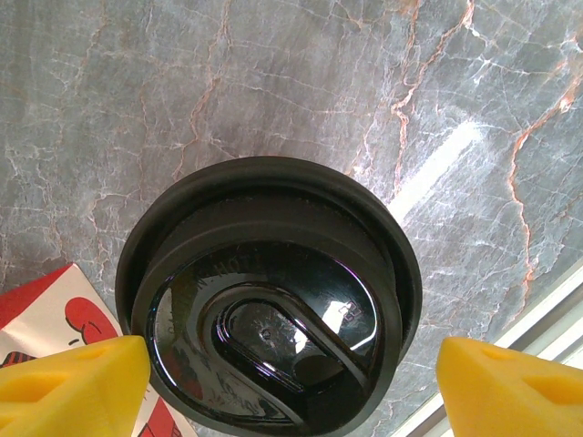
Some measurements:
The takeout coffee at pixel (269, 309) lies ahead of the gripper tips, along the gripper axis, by 0.006 meters.
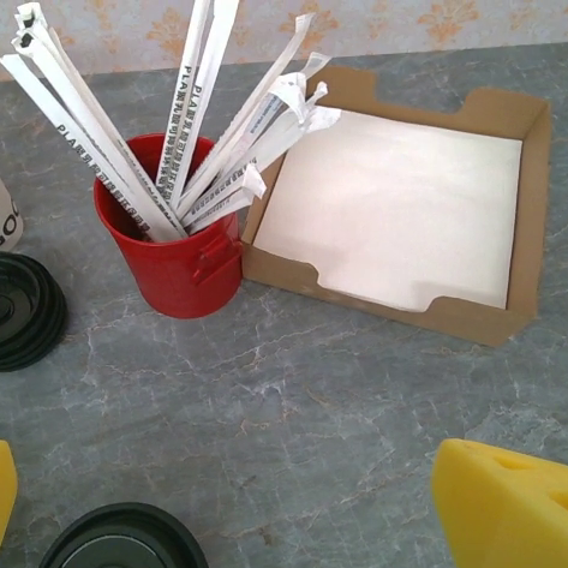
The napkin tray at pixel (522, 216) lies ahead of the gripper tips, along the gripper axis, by 0.294 meters.
